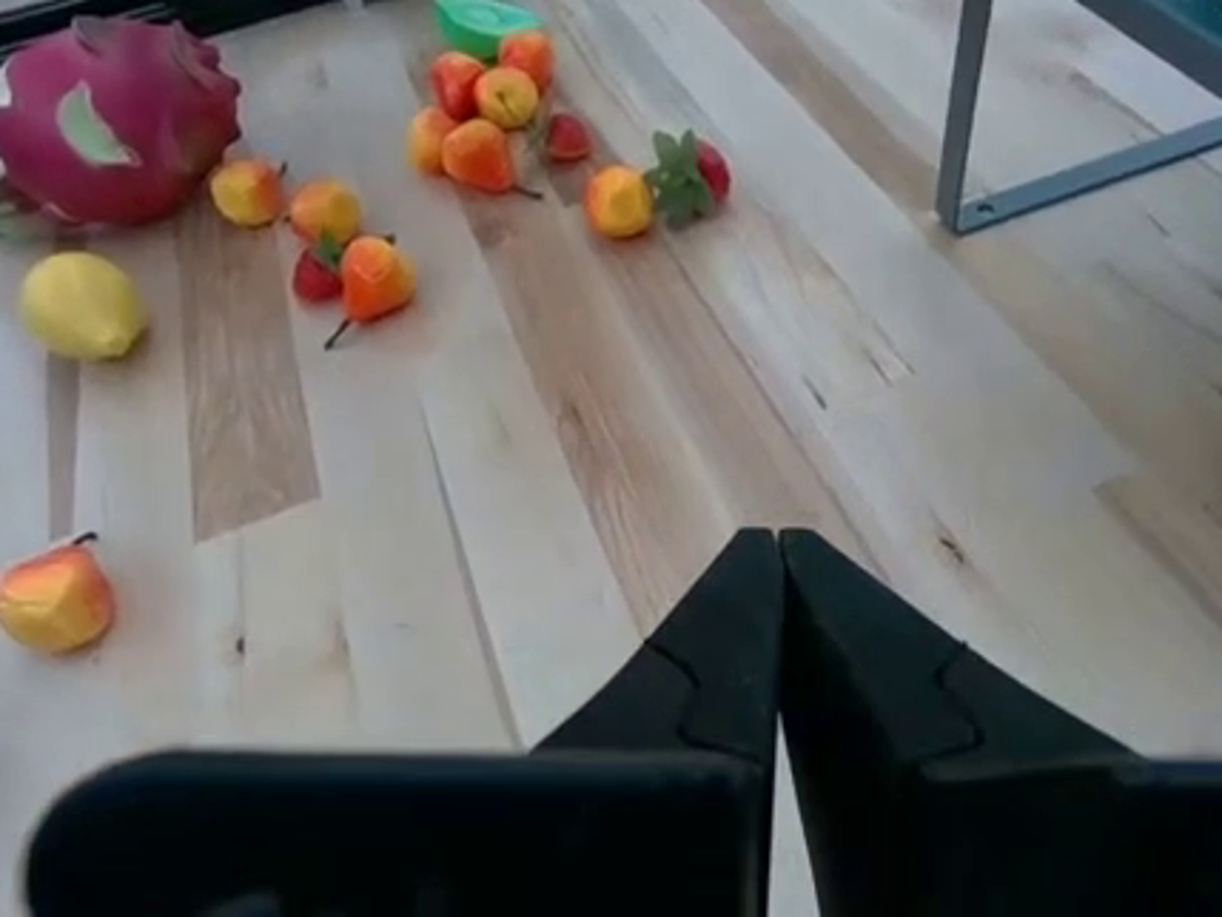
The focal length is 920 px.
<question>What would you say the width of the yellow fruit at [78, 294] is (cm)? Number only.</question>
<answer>4.9</answer>
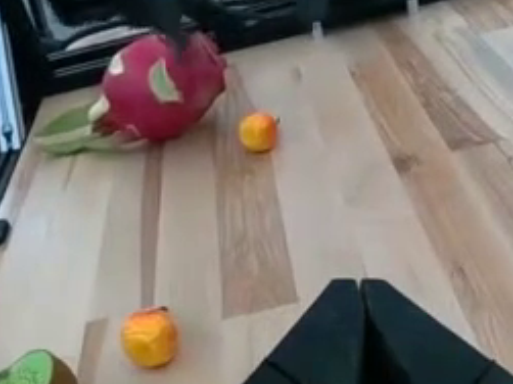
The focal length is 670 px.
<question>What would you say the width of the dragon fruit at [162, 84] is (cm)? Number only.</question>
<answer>7.6</answer>
